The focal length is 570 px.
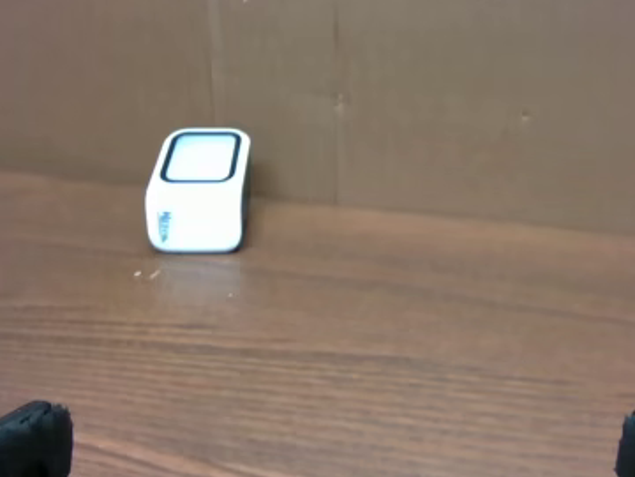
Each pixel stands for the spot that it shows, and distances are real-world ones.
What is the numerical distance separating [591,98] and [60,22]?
590 millimetres

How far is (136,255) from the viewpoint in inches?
21.94

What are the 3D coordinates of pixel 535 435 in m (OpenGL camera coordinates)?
(0.132, -0.119, -0.340)

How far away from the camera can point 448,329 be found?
1.442ft

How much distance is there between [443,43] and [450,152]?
0.367 ft

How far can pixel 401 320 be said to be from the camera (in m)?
0.451

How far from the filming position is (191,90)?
2.156 feet

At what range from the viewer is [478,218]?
24.27 inches

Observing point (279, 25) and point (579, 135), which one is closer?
point (579, 135)

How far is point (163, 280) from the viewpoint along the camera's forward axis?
20.27 inches

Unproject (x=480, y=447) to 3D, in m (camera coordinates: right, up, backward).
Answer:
(0.096, -0.123, -0.333)

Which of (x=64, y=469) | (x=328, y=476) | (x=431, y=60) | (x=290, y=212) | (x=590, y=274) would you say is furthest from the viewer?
(x=290, y=212)

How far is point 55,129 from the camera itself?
0.743 m

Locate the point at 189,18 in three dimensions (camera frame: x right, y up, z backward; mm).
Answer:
(-137, 238, -619)

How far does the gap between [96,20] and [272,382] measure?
1.604 ft

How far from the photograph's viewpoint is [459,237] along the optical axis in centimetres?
58.2

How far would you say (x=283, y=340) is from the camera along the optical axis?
1.420ft

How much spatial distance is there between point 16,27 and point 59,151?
15.4cm

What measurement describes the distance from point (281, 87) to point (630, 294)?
0.400 metres

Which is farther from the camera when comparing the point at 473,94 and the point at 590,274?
the point at 473,94

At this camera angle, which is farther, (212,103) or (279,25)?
(212,103)

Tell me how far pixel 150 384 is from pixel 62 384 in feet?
0.194

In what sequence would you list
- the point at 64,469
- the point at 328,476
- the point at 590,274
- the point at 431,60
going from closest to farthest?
the point at 64,469 < the point at 328,476 < the point at 590,274 < the point at 431,60
